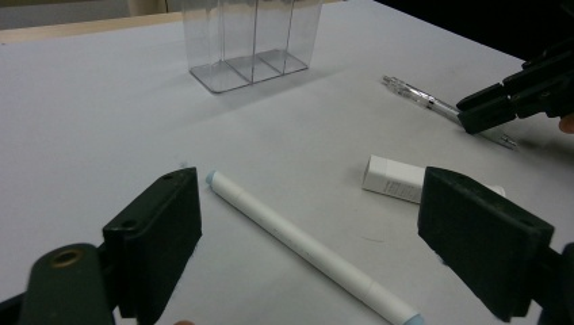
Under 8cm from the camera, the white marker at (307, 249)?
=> no
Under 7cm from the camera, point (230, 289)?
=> no
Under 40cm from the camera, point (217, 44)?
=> yes
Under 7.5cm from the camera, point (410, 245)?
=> no
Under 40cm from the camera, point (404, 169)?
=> yes
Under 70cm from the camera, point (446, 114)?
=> yes
